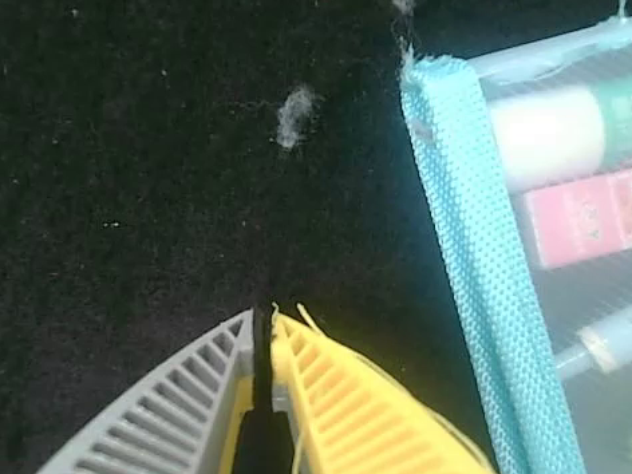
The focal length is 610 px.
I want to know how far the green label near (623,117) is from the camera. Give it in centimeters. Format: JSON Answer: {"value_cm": 14.2}
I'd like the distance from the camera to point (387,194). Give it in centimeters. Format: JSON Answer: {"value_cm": 14.1}
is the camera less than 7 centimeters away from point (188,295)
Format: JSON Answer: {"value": false}
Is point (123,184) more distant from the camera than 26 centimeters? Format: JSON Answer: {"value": false}
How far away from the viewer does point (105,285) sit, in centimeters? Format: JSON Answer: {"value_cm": 13.6}
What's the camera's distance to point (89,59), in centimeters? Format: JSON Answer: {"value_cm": 14.2}
